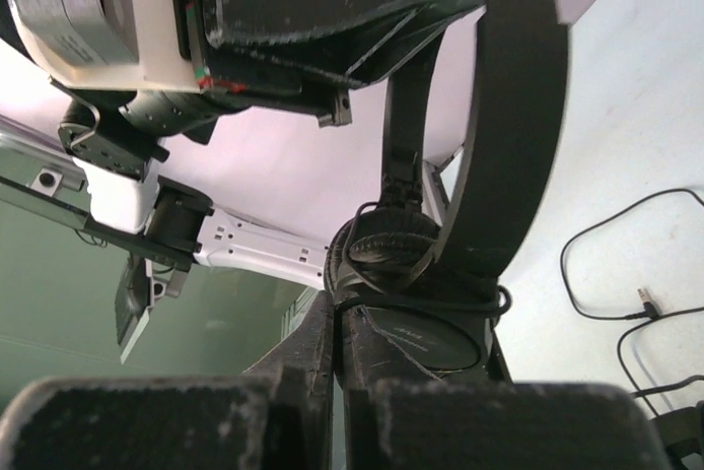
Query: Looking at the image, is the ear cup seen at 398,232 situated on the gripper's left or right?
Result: Right.
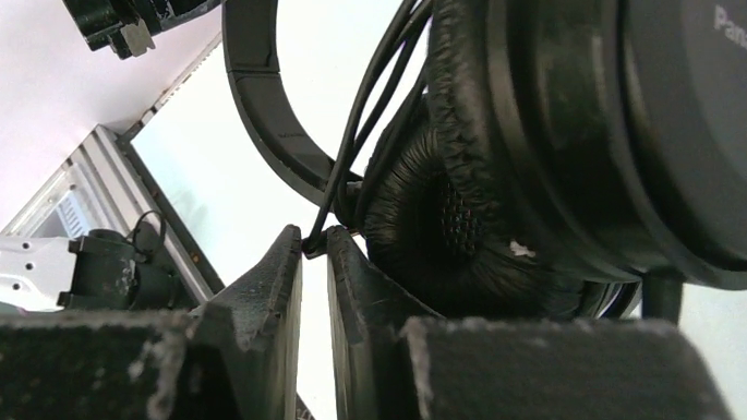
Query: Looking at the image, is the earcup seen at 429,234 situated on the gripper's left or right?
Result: Right.
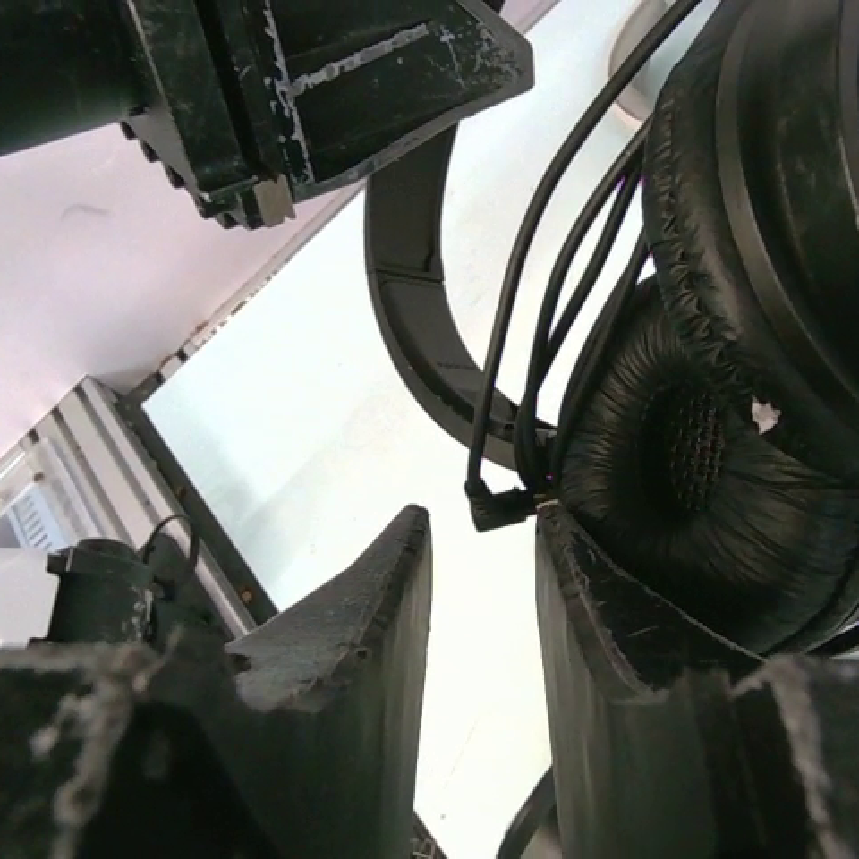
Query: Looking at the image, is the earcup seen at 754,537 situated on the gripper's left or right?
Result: Right.
